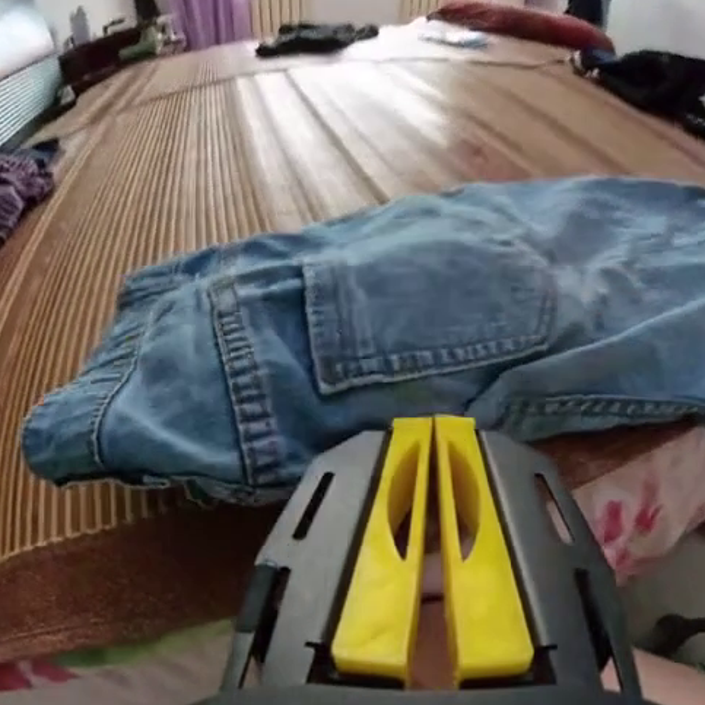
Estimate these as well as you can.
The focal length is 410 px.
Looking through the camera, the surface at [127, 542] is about 20.8 centimetres away.
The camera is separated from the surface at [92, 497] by 22.9 centimetres.
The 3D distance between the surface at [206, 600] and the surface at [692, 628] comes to 85.3 centimetres.
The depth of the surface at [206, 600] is 18.6 centimetres.
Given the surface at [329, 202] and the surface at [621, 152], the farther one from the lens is the surface at [621, 152].
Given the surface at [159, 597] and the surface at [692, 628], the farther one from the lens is the surface at [692, 628].
